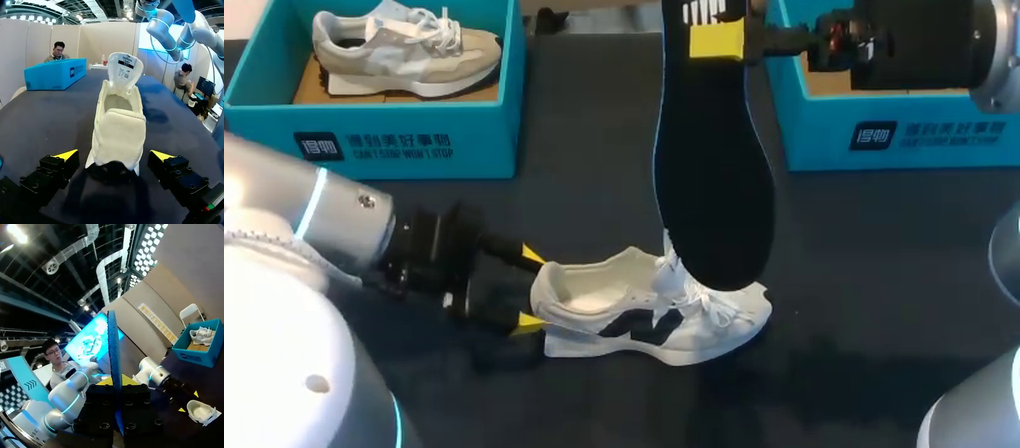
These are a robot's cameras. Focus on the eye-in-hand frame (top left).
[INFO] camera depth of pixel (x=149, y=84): 65.5 centimetres.
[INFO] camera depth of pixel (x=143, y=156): 17.9 centimetres.
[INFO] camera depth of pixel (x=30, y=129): 20.0 centimetres.
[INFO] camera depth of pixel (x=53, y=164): 5.9 centimetres.
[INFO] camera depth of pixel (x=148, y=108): 35.3 centimetres.
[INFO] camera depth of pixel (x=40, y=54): 157.3 centimetres.
